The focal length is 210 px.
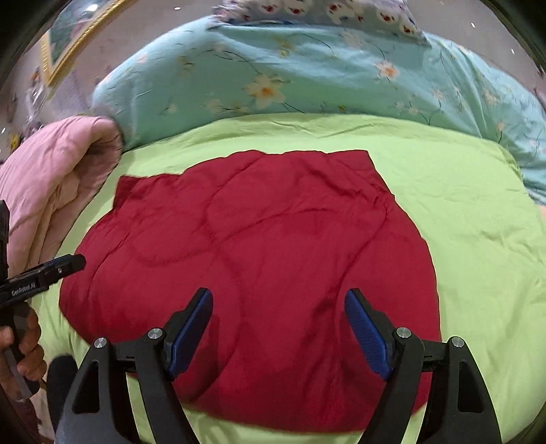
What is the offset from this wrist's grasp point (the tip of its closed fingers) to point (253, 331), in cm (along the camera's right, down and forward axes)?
(-1.7, 2.8, -0.3)

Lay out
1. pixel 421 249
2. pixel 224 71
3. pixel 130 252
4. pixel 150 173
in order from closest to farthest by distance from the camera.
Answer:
pixel 421 249
pixel 130 252
pixel 224 71
pixel 150 173

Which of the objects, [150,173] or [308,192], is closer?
[308,192]

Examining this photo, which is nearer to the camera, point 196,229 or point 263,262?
point 263,262

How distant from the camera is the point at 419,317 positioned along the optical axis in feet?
0.36

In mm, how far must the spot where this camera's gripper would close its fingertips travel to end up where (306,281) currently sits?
24

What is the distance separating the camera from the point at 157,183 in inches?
11.33

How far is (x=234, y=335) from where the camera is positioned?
0.413 feet

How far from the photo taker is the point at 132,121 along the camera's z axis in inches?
19.80

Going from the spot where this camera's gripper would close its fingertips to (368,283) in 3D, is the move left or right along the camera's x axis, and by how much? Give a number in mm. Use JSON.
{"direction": "right", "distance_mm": 64}

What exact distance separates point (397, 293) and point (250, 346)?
106 mm

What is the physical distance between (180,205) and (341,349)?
22.1 centimetres

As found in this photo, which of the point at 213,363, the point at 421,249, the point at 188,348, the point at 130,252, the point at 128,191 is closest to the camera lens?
the point at 188,348

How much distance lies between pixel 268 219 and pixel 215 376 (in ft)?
0.44

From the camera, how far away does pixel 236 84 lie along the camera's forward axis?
431 millimetres

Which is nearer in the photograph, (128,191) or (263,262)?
(263,262)

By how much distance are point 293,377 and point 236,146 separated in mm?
495

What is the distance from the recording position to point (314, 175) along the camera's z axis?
224 mm

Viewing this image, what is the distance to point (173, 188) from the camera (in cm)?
28.0

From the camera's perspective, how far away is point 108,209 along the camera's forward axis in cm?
42.7

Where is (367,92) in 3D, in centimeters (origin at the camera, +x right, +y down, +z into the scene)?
(22.4, -34.9, 39.9)

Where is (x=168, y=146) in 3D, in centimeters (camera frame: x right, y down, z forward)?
(-33.0, -26.2, 53.8)

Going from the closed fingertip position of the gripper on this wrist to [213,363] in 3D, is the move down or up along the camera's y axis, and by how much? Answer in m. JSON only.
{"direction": "down", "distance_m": 0.048}

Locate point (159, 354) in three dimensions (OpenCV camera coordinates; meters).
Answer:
(-0.044, 0.046, 0.061)

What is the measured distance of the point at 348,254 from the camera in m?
0.15

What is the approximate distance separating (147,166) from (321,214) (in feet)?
1.82

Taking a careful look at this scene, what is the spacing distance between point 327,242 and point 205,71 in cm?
53.5
